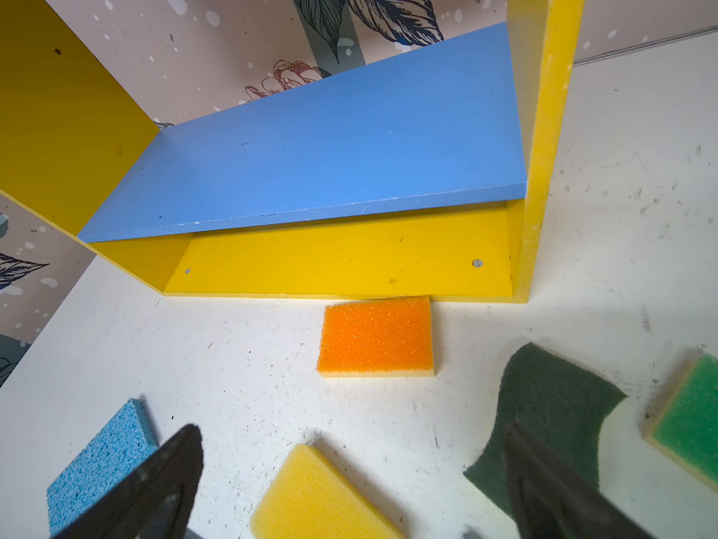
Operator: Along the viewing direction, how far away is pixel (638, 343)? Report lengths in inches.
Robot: around 10 in
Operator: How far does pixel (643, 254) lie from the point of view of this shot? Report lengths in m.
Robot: around 0.28 m
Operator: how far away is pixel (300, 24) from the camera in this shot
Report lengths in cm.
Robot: around 50 cm
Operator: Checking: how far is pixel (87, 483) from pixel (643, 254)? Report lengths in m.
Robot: around 0.60 m
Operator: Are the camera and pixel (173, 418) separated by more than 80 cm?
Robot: no
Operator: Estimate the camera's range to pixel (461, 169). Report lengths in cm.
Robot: around 21 cm
